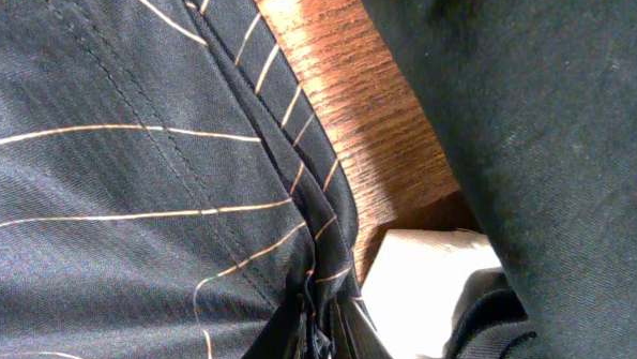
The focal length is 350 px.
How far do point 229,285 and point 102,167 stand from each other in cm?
4.1

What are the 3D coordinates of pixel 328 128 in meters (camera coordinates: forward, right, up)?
(0.083, 0.002, 0.012)

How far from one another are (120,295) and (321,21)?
3.17 inches

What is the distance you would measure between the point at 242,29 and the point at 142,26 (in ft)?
0.063

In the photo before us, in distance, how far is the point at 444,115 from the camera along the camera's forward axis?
63 mm

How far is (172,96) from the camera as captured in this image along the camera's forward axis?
72mm

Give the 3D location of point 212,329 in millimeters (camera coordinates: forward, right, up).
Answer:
(94, -29, -40)

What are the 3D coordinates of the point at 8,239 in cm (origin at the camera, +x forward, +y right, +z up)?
(7.6, -6.9, -1.3)

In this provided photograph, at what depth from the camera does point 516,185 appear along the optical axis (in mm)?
63

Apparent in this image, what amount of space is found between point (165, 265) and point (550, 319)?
87 mm

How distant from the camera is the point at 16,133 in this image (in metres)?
0.070

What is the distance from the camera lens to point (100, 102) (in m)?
0.071

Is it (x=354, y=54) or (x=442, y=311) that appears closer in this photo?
(x=354, y=54)

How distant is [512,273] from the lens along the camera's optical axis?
2.86 inches

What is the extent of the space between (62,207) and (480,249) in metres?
0.105

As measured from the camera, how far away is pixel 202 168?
3.07 inches

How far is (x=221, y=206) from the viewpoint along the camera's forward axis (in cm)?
8.1

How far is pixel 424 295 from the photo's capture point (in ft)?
0.331

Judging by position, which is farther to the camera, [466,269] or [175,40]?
[466,269]

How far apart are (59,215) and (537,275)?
0.102 metres
